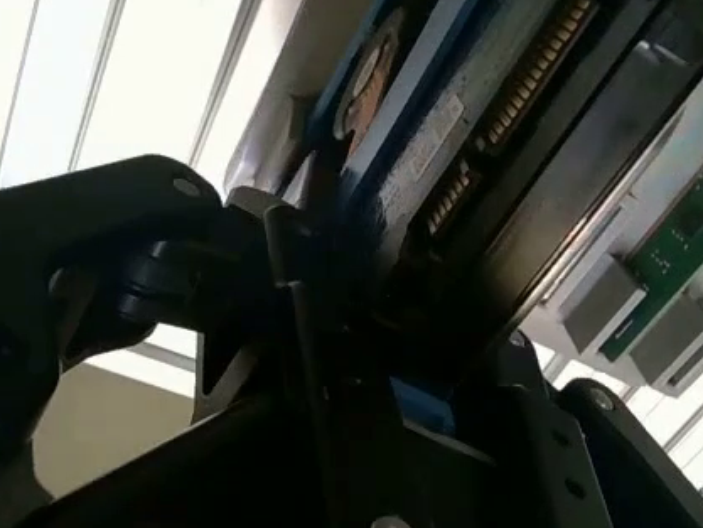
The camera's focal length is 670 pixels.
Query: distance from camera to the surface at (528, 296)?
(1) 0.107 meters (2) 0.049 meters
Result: (1) 0.107 meters
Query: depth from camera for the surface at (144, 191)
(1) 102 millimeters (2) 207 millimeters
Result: (1) 102 millimeters
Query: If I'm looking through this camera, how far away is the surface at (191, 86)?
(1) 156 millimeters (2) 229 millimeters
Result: (2) 229 millimeters
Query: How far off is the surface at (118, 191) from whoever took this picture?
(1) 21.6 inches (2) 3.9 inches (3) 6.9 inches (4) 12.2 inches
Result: (2) 3.9 inches
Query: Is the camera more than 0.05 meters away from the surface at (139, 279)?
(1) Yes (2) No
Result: (1) Yes
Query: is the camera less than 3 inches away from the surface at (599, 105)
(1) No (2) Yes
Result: (1) No
